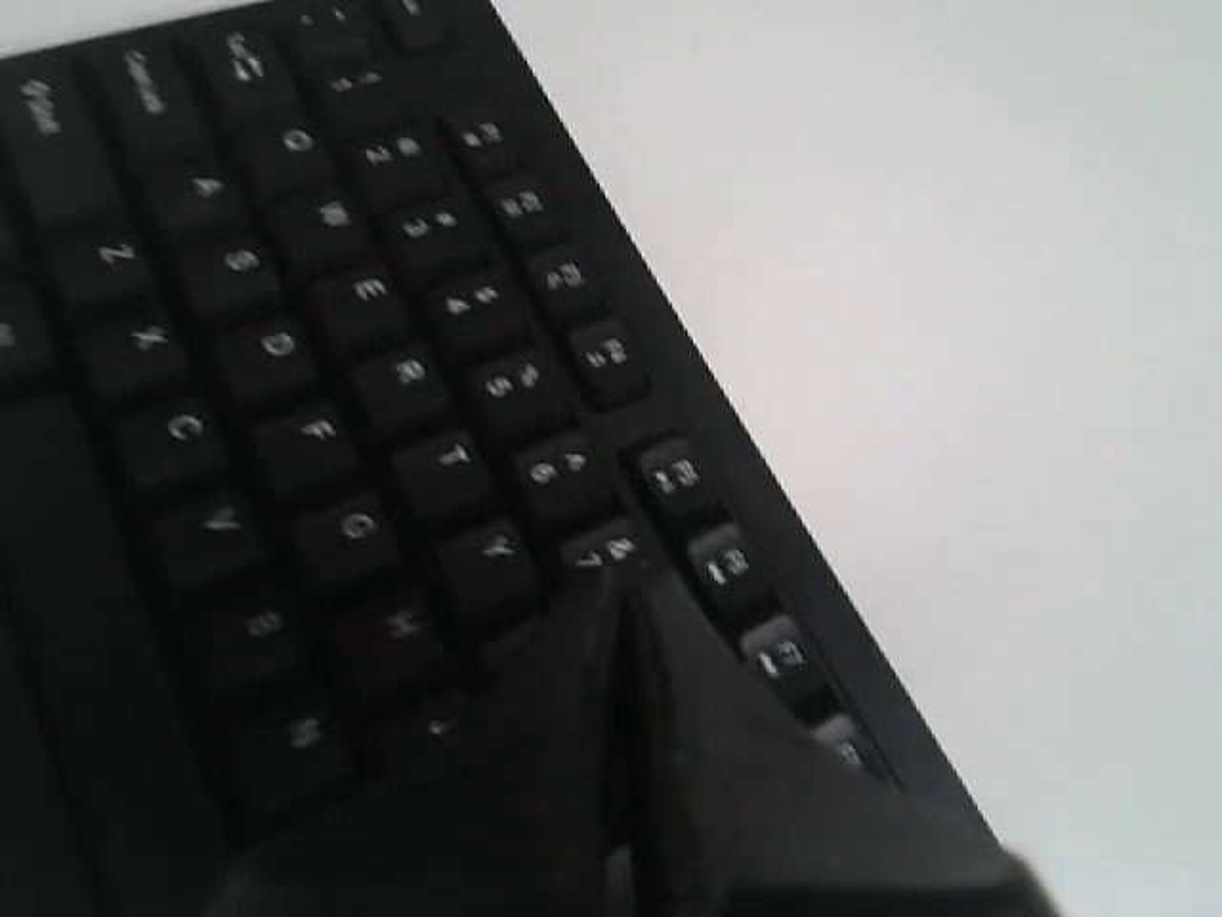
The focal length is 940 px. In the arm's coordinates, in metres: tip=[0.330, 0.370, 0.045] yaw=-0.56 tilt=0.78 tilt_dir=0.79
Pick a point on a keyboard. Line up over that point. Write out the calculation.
Keyboard: at (350, 371)
Spot straight below the gripper: (566, 712)
Offset right in the image: about -0.041 m
Offset up in the image: about 0.058 m
Image right, in the arm's axes = (cos(yaw), sin(yaw)) = (cos(-0.56), sin(-0.56)) = (0.847, -0.531)
Image up, in the arm's axes = (-sin(yaw), cos(yaw)) = (0.531, 0.847)
Move = offset right * image right + offset up * image up = -0.041 * (0.847, -0.531) + 0.058 * (0.531, 0.847) = (-0.004, 0.071) m
Goal = tip + move = (0.330, 0.370) + (-0.004, 0.071) = (0.326, 0.441) m
Distance to move = sqrt((-0.004)^2 + 0.071^2) = 0.071 m
Lined up to begin with (within 0.02 m)? 0.071 >= 0.02, so no
